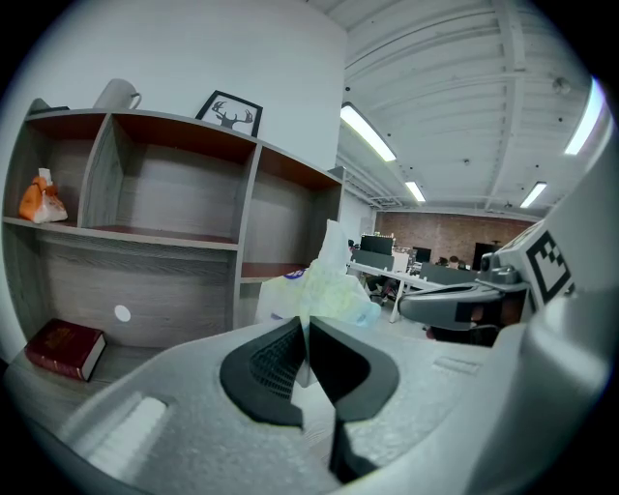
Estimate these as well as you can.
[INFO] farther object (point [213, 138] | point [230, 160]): point [230, 160]
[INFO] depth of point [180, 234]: 9.8 inches
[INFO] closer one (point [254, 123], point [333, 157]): point [254, 123]
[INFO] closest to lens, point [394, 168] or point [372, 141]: point [372, 141]
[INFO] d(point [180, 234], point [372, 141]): 84.3 inches
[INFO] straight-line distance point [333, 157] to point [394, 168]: 112.7 inches
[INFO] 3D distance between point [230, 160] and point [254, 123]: 4.7 inches
